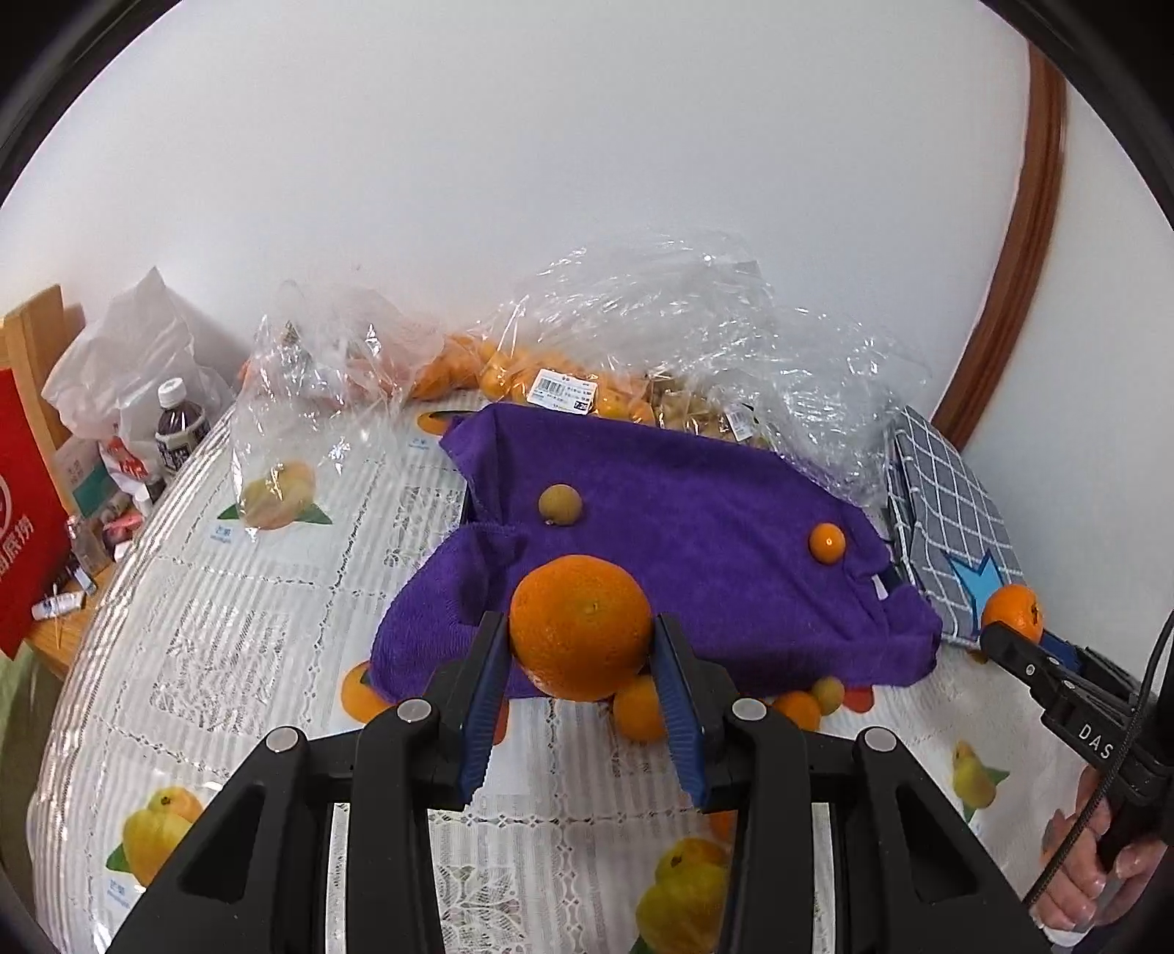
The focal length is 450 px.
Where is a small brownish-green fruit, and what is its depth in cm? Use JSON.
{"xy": [560, 505], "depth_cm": 28.9}
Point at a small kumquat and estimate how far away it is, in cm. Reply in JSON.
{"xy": [828, 544], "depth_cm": 31.9}
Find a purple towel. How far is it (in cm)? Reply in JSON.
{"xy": [661, 588], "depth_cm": 27.9}
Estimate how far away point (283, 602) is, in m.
0.211
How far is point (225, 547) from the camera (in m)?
0.223
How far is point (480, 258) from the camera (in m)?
0.415
